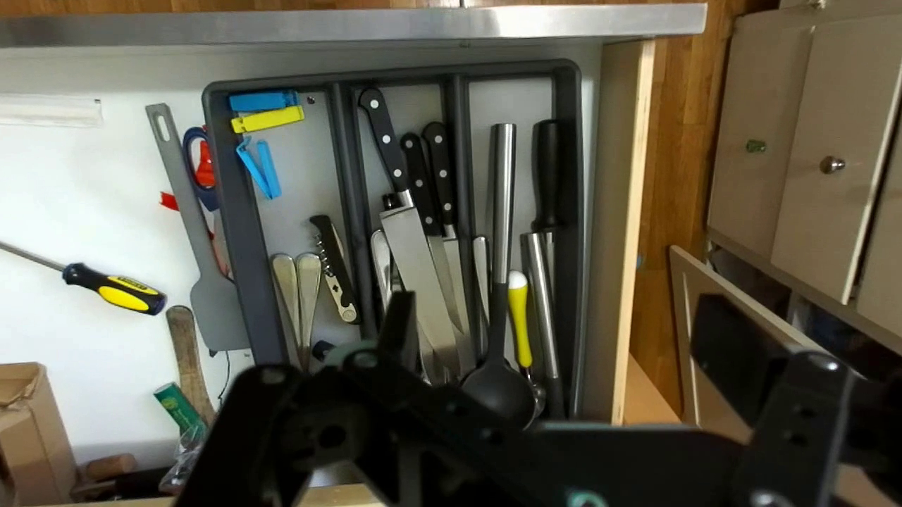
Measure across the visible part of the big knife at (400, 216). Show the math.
Real size ≈ 30.8 cm
Edge pixels: (363, 91), (445, 368)
Apparent size = √((445 − 363)² + (368 − 91)²) = 289 px
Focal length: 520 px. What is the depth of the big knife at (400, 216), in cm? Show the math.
Distance from the camera = focal length × real size ÷ apparent size = 520 × 30.8 ÷ 289 = 55.4 cm
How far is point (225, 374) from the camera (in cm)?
59.1
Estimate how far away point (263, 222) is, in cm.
52.4
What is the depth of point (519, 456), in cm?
7.9
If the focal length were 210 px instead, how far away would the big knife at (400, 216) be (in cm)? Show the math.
Distance from the camera = focal length × real size ÷ apparent size = 210 × 30.8 ÷ 289 = 22.4 cm
